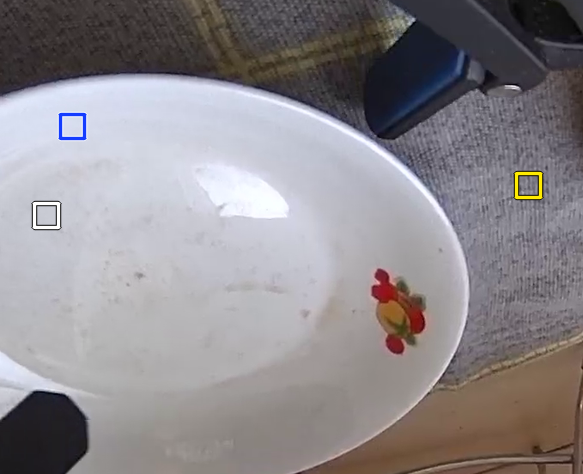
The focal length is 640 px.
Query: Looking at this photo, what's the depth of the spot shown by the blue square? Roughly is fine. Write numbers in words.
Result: fourteen centimetres
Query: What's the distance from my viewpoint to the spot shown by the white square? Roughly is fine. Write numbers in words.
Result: sixteen centimetres
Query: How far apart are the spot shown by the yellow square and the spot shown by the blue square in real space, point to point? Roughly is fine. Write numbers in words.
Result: thirteen centimetres
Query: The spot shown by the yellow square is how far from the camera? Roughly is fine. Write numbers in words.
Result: nineteen centimetres
